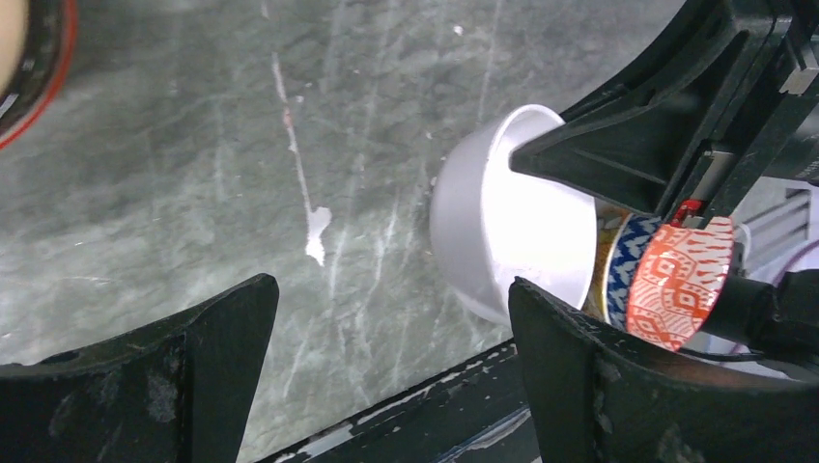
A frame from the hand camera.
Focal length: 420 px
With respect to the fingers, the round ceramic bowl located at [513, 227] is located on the right.
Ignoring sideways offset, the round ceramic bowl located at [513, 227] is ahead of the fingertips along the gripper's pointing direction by 8 centimeters.
